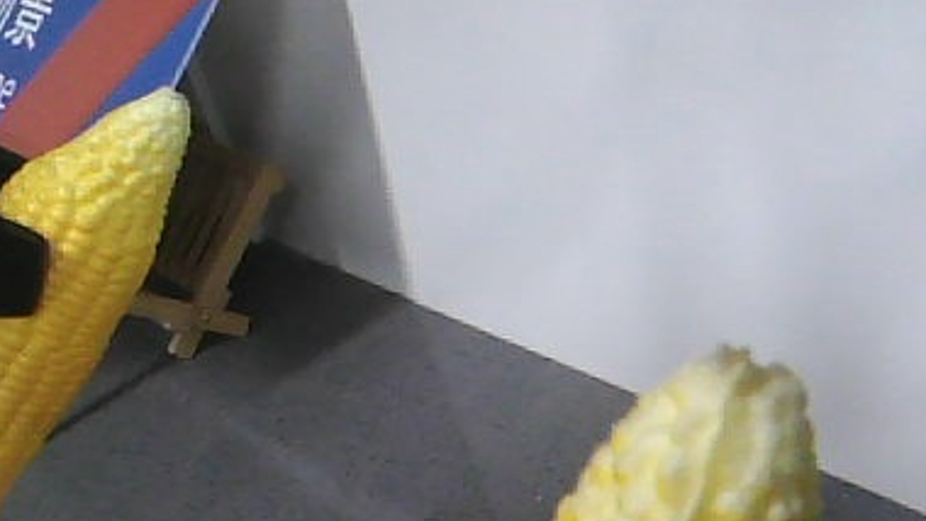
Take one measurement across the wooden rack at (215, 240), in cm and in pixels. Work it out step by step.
True size ≈ 17.9 cm
Edge pixels: (177, 355), (245, 154)
Size in the image = √((245 - 177)² + (355 - 154)²) = 212 px
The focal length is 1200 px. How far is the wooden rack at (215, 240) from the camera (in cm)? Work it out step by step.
Distance = focal length × true size / size in the image = 1200 × 17.9 / 212 = 101.3 cm
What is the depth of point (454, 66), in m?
0.81
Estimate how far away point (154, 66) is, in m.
0.81
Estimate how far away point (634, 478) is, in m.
0.10
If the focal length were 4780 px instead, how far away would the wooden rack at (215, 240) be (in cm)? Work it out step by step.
Distance = focal length × true size / size in the image = 4780 × 17.9 / 212 = 403.6 cm
